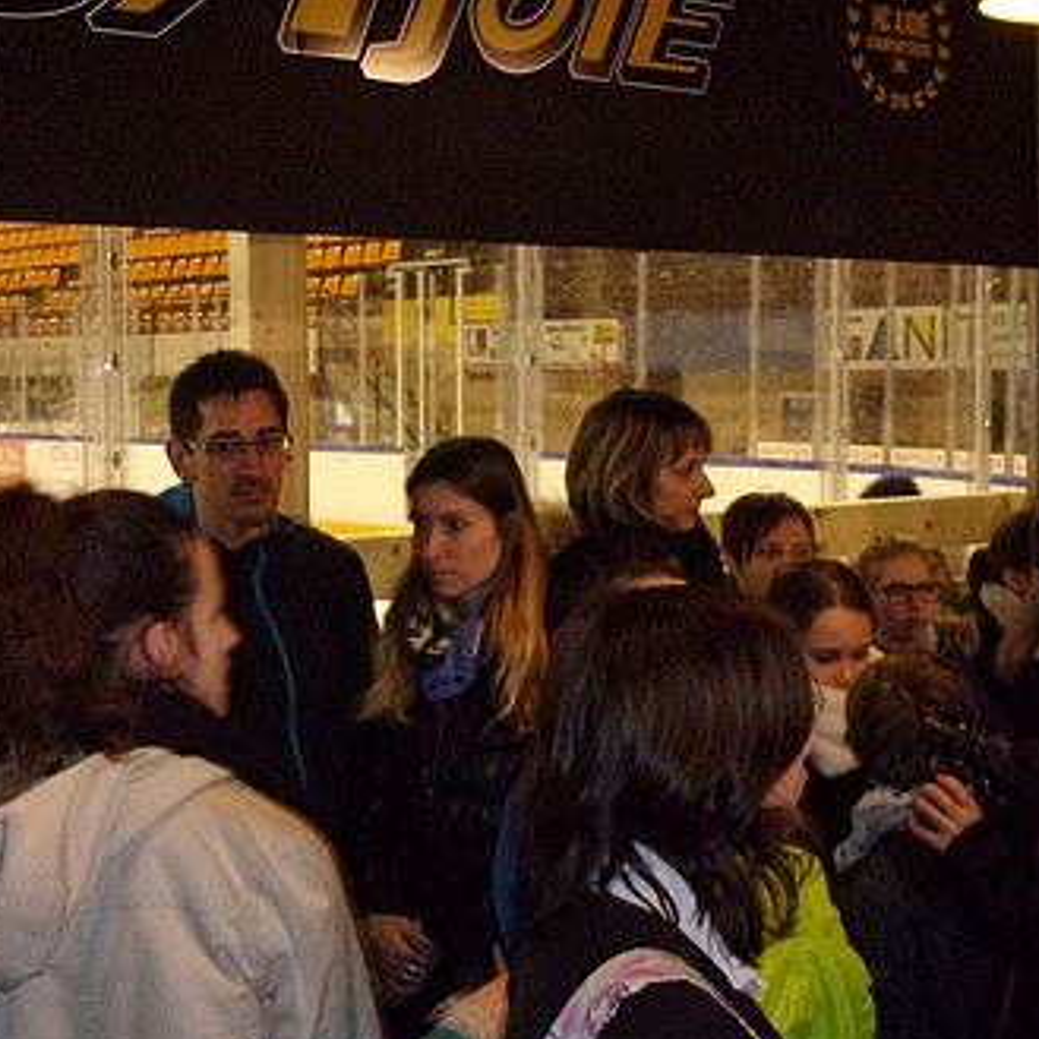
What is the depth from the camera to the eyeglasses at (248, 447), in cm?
283.0
